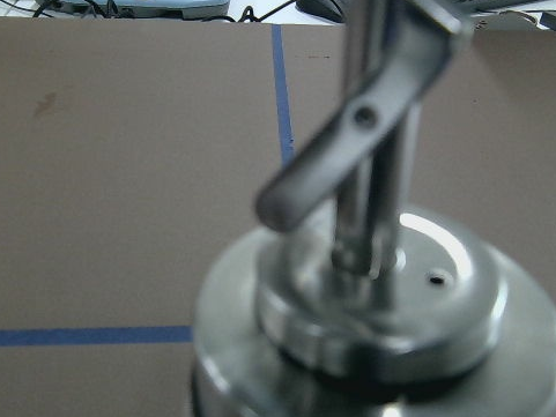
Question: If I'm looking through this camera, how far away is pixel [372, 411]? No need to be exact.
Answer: 12 cm.

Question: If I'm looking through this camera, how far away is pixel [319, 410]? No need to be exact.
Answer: 12 cm.

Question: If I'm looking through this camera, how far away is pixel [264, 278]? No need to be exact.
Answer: 14 cm.

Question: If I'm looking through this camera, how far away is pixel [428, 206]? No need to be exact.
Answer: 37 cm.

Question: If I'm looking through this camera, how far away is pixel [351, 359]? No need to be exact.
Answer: 12 cm.

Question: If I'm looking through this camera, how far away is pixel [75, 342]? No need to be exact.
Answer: 27 cm.

